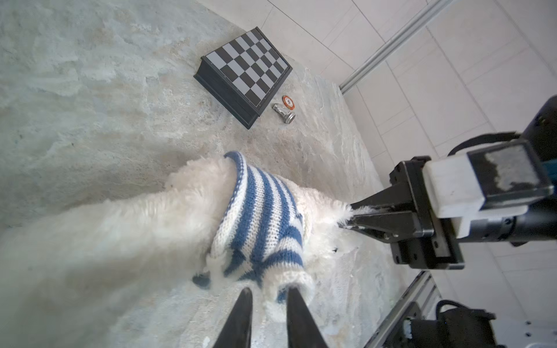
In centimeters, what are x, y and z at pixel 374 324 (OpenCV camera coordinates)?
(21.4, 26.1, 39.1)

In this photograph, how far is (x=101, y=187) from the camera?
0.201 m

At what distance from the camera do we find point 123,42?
10.98 inches

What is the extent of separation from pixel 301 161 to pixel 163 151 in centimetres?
28.5

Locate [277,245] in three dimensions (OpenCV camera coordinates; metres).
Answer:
(0.005, 0.034, 0.118)

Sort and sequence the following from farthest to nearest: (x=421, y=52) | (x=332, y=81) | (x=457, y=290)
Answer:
1. (x=332, y=81)
2. (x=421, y=52)
3. (x=457, y=290)

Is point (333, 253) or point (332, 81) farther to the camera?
point (332, 81)

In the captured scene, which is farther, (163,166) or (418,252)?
(163,166)

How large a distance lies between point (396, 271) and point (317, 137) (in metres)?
0.406

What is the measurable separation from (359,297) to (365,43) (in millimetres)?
767

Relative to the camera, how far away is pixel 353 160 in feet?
2.058

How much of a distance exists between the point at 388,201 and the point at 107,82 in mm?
352

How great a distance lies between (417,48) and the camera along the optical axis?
26.37 inches

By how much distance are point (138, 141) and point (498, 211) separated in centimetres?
32.7

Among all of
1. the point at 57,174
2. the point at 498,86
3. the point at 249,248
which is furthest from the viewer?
the point at 498,86

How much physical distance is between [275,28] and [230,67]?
32.2 centimetres

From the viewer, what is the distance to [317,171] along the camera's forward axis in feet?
1.543

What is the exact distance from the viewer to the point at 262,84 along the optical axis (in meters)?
0.393

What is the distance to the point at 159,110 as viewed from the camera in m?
0.273

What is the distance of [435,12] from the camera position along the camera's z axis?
2.050ft

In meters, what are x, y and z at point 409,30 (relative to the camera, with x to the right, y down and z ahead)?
(0.484, -0.499, 0.668)

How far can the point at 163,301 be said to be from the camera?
0.198 meters

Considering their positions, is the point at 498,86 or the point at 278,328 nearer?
the point at 278,328
